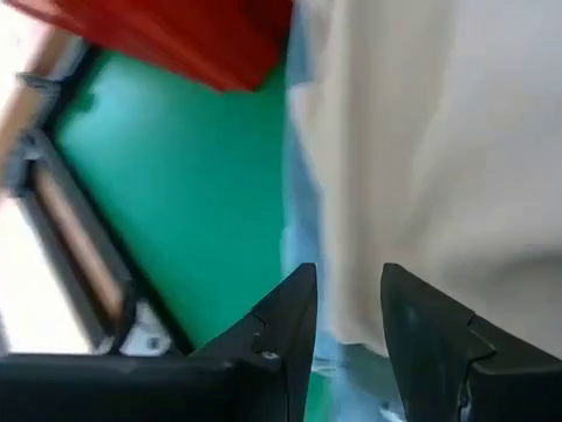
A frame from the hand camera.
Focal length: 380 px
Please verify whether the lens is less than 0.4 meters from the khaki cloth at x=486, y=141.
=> Yes
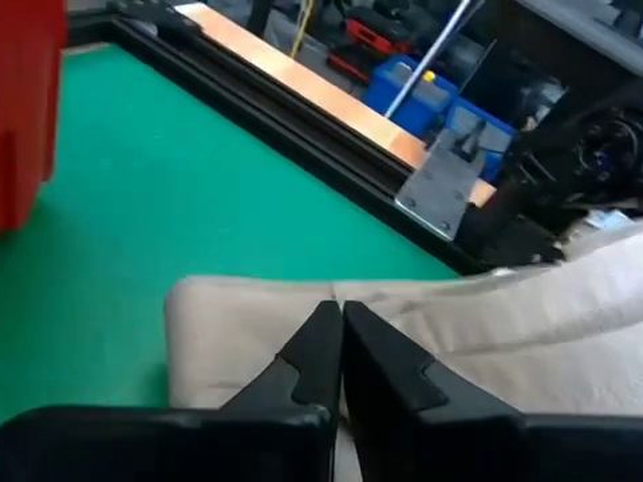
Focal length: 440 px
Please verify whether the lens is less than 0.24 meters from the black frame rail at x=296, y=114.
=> No
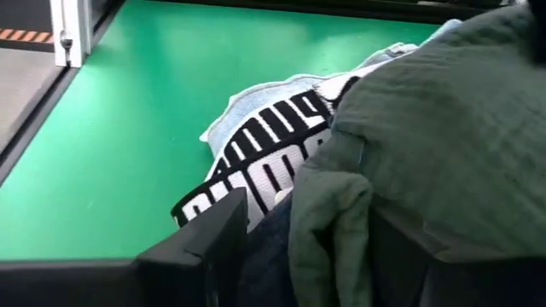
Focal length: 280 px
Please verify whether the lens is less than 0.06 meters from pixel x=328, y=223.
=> No
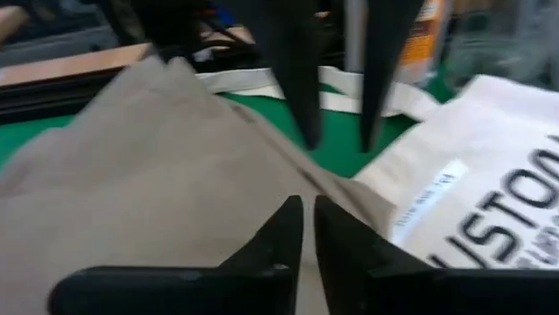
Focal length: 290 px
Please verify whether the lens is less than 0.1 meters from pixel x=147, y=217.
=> No
